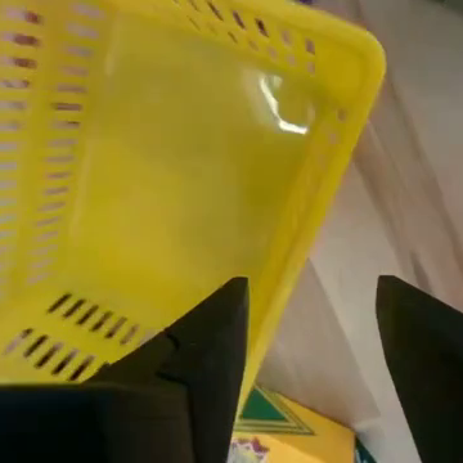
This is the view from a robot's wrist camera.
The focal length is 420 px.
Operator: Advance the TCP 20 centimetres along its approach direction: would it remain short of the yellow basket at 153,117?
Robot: no
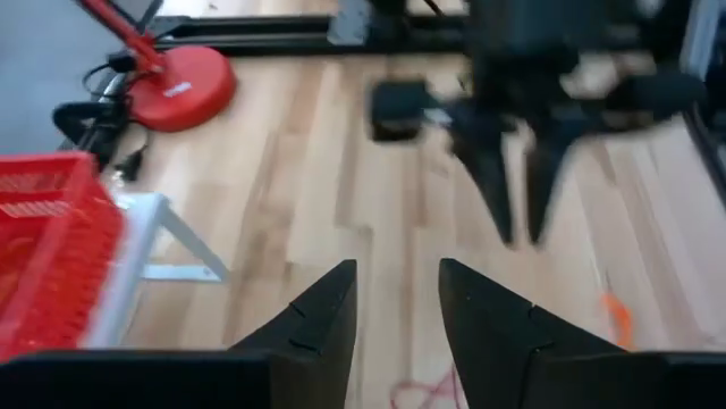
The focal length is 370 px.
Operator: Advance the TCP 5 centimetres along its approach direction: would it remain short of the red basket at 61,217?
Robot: yes
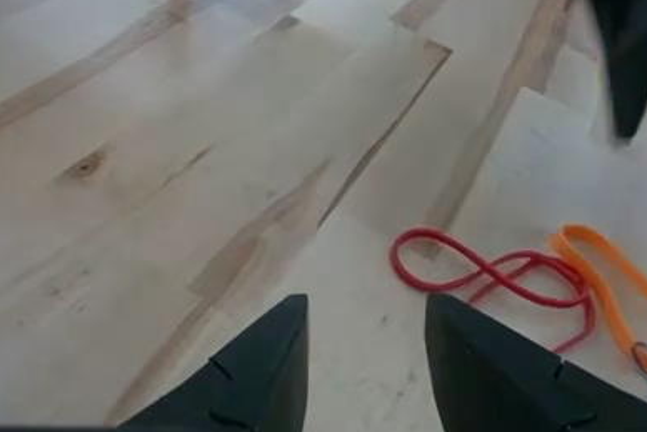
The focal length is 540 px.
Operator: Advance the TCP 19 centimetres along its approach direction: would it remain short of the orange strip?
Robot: no
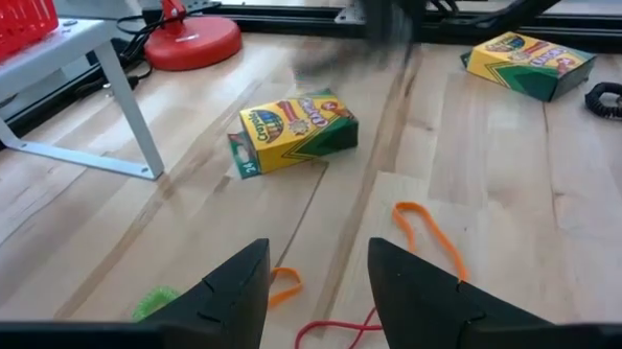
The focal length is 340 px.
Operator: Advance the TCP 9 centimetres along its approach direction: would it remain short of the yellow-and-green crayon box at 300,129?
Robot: yes
